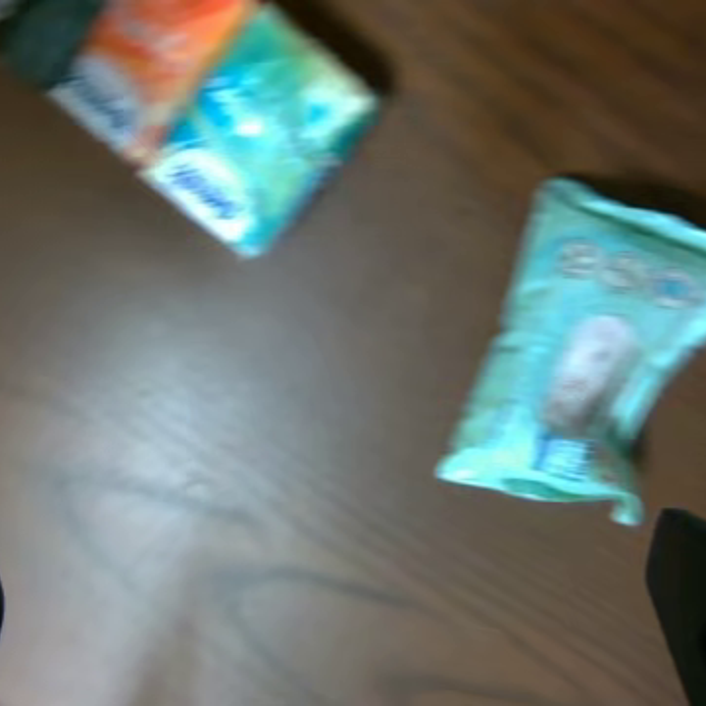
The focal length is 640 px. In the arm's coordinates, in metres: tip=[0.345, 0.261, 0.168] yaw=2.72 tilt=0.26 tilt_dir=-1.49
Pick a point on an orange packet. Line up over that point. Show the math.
Orange packet: pixel (157, 40)
Spot straight below the gripper: (361, 350)
Error right in the image ≈ -0.071 m
Error up in the image ≈ 0.114 m
Image right, in the arm's axes = (cos(yaw), sin(yaw)) = (cos(2.72), sin(2.72)) = (-0.912, 0.409)
Image up, in the arm's axes = (-sin(yaw), cos(yaw)) = (-0.409, -0.912)
Move = error right × image right + error up × image up = -0.071 × (-0.912, 0.409) + 0.114 × (-0.409, -0.912) = (0.018, -0.133) m
Goal = tip + move = (0.345, 0.261) + (0.018, -0.133) = (0.363, 0.128) m
Length of the move = √(0.018² + (-0.133)²) = 0.134 m
Already lined up (within 0.02 m)? 0.134 ≥ 0.02, so no
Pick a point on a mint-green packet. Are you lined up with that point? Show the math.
Mint-green packet: pixel (636, 285)
Spot straight below the gripper: (361, 350)
Error right in the image ≈ 0.094 m
Error up in the image ≈ 0.032 m
Image right, in the arm's axes = (cos(yaw), sin(yaw)) = (cos(2.72), sin(2.72)) = (-0.912, 0.409)
Image up, in the arm's axes = (-sin(yaw), cos(yaw)) = (-0.409, -0.912)
Move = error right × image right + error up × image up = 0.094 × (-0.912, 0.409) + 0.032 × (-0.409, -0.912) = (-0.099, 0.009) m
Goal = tip + move = (0.345, 0.261) + (-0.099, 0.009) = (0.246, 0.270) m
Length of the move = √((-0.099)² + 0.009²) = 0.099 m
Lined up (within 0.02 m)? 0.099 ≥ 0.02, so no
